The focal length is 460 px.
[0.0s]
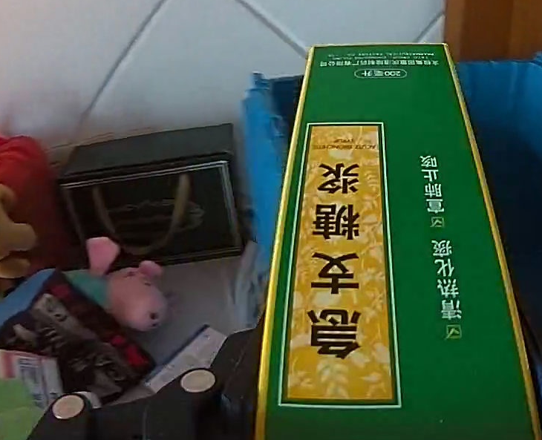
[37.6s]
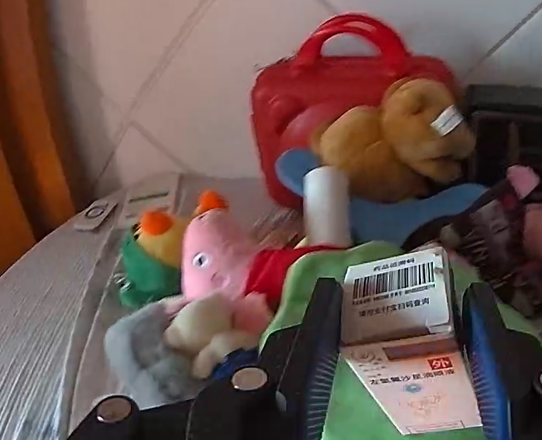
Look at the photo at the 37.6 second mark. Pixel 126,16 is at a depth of 28.3 in.
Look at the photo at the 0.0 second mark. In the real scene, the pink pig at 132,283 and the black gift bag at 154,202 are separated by 4.9 in, point to point.
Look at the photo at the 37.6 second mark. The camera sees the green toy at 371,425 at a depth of 10.0 in.
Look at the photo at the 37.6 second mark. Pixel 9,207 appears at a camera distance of 31.5 in.
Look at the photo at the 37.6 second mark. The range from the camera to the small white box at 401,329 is 4.2 in.
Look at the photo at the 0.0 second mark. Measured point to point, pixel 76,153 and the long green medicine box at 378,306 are 26.8 in apart.
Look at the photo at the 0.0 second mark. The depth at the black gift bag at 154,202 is 25.4 in.
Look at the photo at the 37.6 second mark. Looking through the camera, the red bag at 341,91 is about 21.9 in away.
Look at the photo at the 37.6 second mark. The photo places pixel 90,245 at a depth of 28.2 in.
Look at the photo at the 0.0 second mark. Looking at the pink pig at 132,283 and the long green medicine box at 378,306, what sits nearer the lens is the long green medicine box.
